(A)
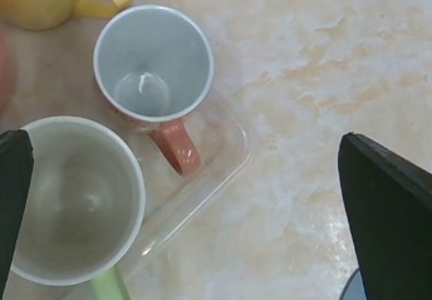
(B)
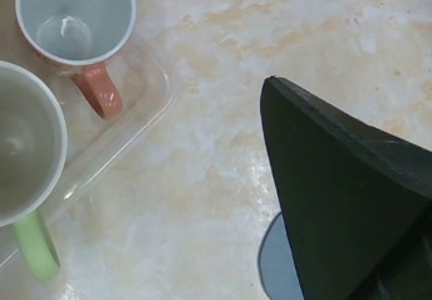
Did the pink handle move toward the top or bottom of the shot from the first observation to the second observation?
Top.
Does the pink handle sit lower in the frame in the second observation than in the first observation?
No.
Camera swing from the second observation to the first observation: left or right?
Left.
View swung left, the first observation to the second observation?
No.
